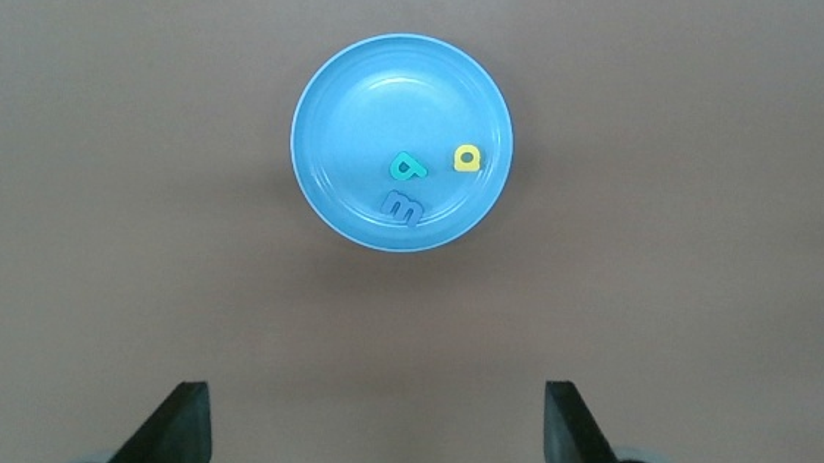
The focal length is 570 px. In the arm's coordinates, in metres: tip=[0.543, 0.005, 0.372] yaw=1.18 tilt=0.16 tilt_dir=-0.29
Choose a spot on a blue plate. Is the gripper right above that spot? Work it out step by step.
Blue plate: at (402, 144)
Where the gripper would land: (396, 146)
Gap right in the picture ~ 0.006 m
Gap up in the picture ~ 0.001 m
Picture right, in the arm's axes = (cos(yaw), sin(yaw)) = (cos(1.18), sin(1.18)) = (0.381, 0.925)
Picture up, in the arm's axes = (-sin(yaw), cos(yaw)) = (-0.925, 0.381)
Move = gap right * picture right + gap up * picture up = 0.006 * (0.381, 0.925) + 0.001 * (-0.925, 0.381) = (0.001, 0.006) m
Goal = tip + move = (0.543, 0.005) + (0.001, 0.006) = (0.544, 0.011) m
Length of the move = sqrt(0.001**2 + 0.006**2) = 0.006 m
Lined up (within 0.02 m)? 0.006 < 0.02, so yes
